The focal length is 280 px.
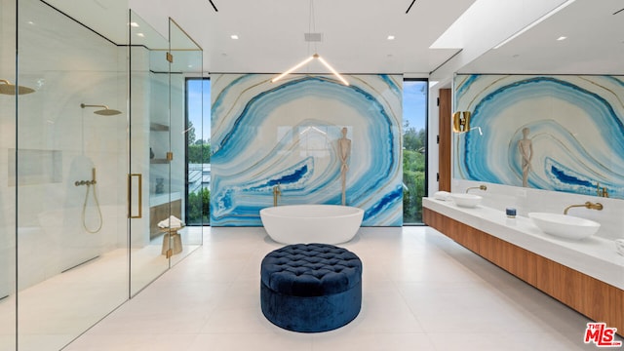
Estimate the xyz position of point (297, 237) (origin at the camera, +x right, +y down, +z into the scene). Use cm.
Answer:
(-20, 87, 401)

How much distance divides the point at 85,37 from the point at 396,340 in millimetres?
3658

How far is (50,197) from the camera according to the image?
2.38 m

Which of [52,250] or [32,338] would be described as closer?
[32,338]

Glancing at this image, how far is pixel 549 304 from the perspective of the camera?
96.1 inches

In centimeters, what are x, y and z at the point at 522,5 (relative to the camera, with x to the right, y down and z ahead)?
(223, -181, 303)

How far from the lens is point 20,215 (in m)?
2.05

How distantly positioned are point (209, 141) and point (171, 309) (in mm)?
3434

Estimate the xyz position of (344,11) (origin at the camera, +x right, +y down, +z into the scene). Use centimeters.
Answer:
(35, -176, 305)

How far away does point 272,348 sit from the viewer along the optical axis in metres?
1.85

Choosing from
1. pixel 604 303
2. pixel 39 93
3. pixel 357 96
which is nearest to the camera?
pixel 604 303

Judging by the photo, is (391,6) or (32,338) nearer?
(32,338)

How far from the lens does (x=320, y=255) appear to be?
2488 millimetres

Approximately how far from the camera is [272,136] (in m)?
5.19

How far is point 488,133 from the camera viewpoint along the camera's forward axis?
3551 millimetres

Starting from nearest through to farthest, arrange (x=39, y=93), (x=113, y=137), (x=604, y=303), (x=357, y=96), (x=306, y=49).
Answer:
(x=604, y=303) → (x=39, y=93) → (x=113, y=137) → (x=306, y=49) → (x=357, y=96)

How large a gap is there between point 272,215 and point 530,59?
11.4 ft

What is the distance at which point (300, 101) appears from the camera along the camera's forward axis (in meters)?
5.16

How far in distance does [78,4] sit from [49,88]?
0.80 meters

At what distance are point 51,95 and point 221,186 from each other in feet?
10.1

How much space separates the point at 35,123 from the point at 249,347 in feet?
7.42

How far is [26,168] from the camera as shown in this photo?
7.03 feet
